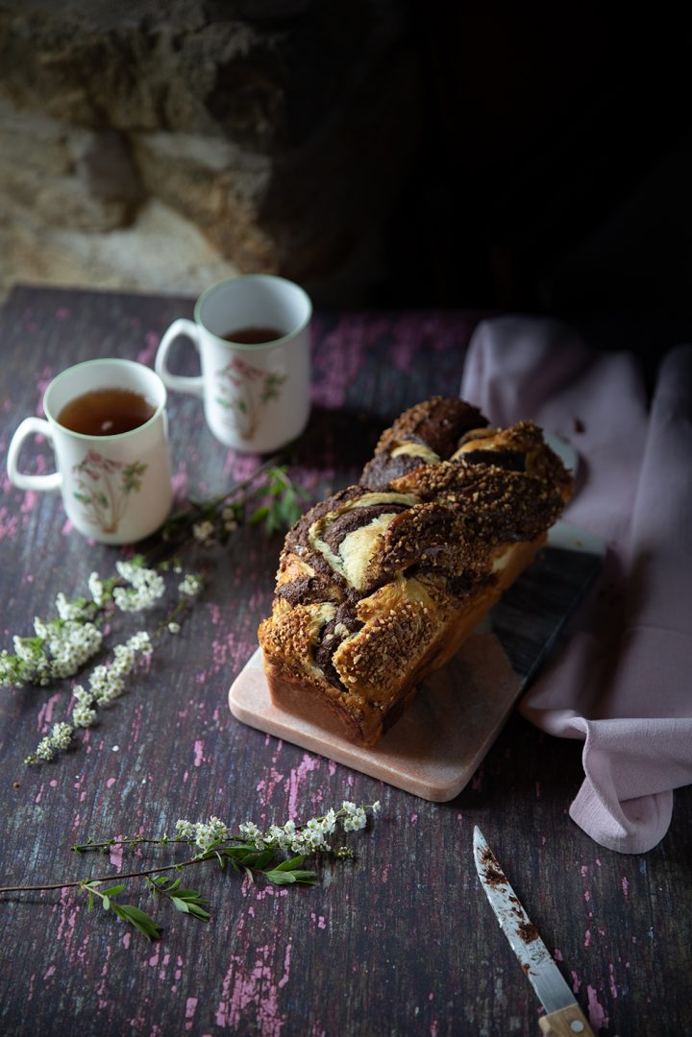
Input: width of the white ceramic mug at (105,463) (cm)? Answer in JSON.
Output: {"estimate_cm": 9.5}
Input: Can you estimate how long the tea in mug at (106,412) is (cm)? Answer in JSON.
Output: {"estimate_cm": 5.7}
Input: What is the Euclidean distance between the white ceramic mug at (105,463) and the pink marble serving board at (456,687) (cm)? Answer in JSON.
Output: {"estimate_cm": 23.8}
